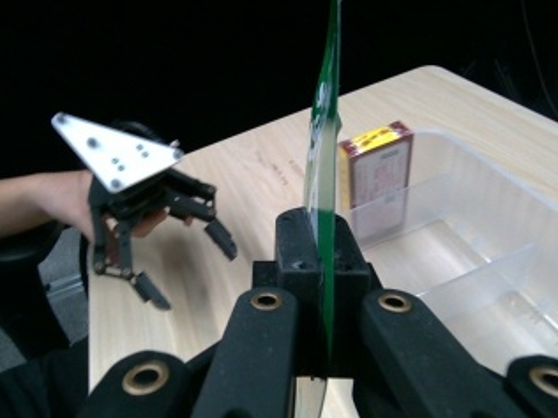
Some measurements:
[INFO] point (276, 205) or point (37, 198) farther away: Point (276, 205)
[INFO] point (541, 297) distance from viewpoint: 0.317 m
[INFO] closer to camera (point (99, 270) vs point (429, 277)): Point (99, 270)
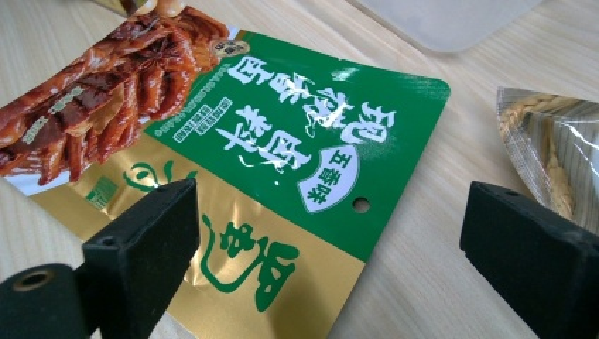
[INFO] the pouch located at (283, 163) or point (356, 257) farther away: The pouch located at (283, 163)
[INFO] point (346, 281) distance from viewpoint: 0.127 m
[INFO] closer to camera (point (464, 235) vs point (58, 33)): Point (464, 235)
